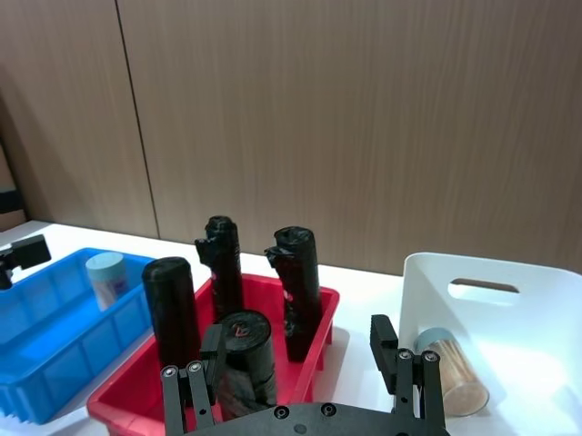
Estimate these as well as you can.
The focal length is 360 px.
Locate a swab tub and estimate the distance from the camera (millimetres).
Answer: (105, 275), 493 millimeters
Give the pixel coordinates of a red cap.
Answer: I can't see the red cap here.
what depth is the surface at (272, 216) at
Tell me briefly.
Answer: Looks like 654 millimeters.
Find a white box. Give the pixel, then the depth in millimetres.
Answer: (491, 273), 429 millimeters
